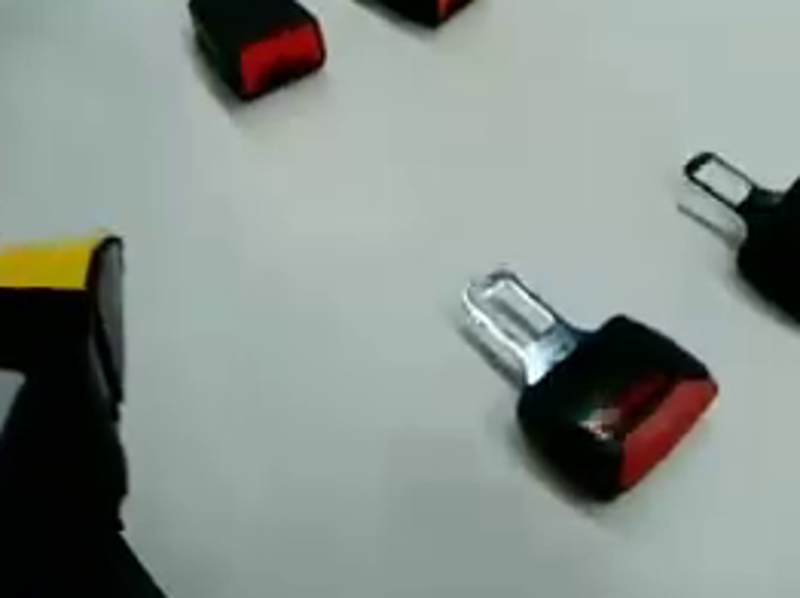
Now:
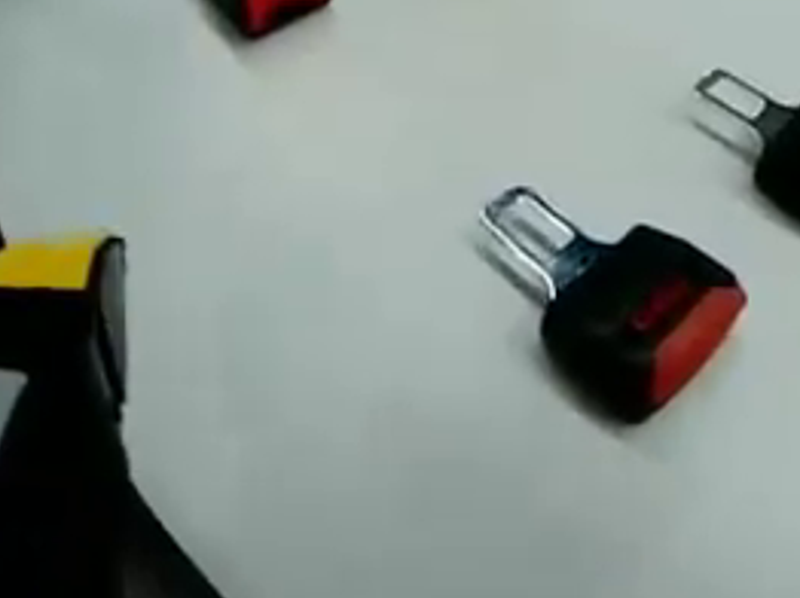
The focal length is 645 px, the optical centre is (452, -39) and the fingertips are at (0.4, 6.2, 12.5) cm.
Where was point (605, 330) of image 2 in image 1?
[580, 417]
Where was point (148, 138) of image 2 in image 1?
[142, 195]
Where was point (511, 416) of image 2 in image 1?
[486, 490]
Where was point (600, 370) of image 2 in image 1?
[572, 454]
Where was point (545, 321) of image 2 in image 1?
[521, 404]
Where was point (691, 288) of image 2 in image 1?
[665, 380]
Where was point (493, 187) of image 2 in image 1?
[477, 267]
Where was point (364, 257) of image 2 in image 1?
[349, 331]
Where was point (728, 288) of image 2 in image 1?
[700, 380]
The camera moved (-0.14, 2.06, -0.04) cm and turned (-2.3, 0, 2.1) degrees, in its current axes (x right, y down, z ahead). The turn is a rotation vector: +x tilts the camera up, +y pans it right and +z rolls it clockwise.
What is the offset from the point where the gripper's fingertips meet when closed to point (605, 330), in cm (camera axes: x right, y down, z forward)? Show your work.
Match in image 1: (580, 417)
Lens distortion: too large to triangulate
Estimated depth ≈ 14.9 cm
Right of the camera ≈ 4.1 cm
Down from the camera ≈ 9.9 cm
Offset = (right, down, depth) - fingertips = (4.1, 9.9, 14.9) - (0.4, 6.2, 12.5) = (3.7, 3.7, 2.4) cm
Between the fingers? no
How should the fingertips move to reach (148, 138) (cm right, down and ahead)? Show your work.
Match in image 1: (142, 195)
Lens distortion: too large to triangulate
Estimated depth ≈ 23.4 cm
Right of the camera ≈ -12.3 cm
Down from the camera ≈ 7.2 cm
Offset = (right, down, depth) - fingertips = (-12.3, 7.2, 23.4) - (0.4, 6.2, 12.5) = (-12.7, 1.0, 10.9) cm
Between the fingers? no
